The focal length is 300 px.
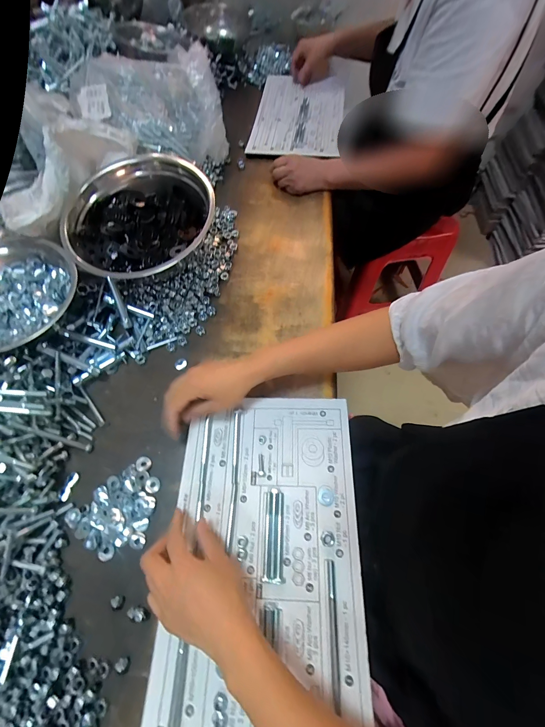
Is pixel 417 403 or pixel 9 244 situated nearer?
pixel 9 244

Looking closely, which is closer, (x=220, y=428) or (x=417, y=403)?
(x=220, y=428)

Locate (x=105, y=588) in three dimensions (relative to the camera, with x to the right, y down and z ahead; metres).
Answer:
(-0.206, 0.279, 0.371)

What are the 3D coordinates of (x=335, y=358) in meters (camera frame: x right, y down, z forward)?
(0.088, -0.006, 0.420)

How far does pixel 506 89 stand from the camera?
616mm

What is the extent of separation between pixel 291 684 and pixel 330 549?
0.440ft

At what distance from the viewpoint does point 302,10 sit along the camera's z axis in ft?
3.101

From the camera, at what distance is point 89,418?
469 mm

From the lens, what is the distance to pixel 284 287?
1.879 ft

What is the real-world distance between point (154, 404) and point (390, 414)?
104.0 cm

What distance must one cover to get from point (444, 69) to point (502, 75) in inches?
5.87

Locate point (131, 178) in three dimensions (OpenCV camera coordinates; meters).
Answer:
(-0.240, -0.315, 0.509)

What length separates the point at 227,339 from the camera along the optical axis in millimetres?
526

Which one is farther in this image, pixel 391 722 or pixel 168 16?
pixel 168 16

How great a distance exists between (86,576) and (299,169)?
0.794 m

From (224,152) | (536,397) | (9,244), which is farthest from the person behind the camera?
(224,152)

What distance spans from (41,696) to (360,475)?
1.486 feet

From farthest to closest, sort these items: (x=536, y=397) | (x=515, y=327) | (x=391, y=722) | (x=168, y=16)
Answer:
(x=168, y=16)
(x=391, y=722)
(x=515, y=327)
(x=536, y=397)

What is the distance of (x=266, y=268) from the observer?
600 mm

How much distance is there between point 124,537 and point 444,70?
91.5 centimetres

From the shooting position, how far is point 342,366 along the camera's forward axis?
1.414ft

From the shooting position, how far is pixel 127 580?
37.7 cm

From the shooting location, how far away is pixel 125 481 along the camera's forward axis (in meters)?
0.418
